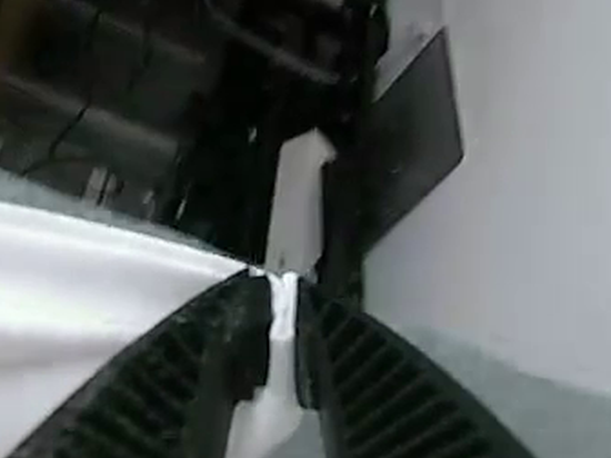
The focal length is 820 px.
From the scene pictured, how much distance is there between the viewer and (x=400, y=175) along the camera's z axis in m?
1.05

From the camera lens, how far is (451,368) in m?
0.38

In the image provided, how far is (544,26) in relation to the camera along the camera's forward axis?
0.88m

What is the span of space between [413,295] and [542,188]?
0.21 metres

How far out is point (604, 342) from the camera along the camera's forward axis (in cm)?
66.2

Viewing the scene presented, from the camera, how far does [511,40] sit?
925 millimetres

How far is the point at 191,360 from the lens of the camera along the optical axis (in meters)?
0.12

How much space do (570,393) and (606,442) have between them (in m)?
0.03

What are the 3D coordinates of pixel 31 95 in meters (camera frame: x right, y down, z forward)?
(-0.400, -0.196, 1.205)

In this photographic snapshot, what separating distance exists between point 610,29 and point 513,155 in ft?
0.51

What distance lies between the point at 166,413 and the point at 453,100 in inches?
36.35

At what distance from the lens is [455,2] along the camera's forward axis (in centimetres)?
108.5

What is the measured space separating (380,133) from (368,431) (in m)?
1.06

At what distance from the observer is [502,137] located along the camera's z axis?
0.89m

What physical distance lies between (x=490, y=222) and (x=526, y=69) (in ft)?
0.56

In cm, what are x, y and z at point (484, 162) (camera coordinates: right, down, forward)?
(19.6, -7.3, 90.3)

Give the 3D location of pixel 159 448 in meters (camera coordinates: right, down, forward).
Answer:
(-0.017, 0.026, 0.098)

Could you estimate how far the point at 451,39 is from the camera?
41.96 inches
